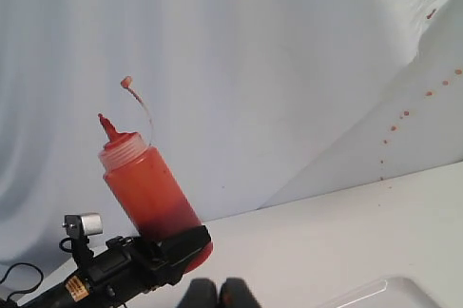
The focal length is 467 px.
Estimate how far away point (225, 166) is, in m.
0.916
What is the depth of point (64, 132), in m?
1.012
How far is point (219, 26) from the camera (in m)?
0.754
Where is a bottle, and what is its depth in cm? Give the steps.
Pixel: (149, 192)
Edges: (113, 191), (163, 161)
Span in pixels = √((163 − 113)² + (191 − 161)²) = 58 px
Physical span ≈ 5.8 cm
Distance from the camera = focal length × physical span / span in pixels = 467 × 5.8 / 58 = 46.7 cm
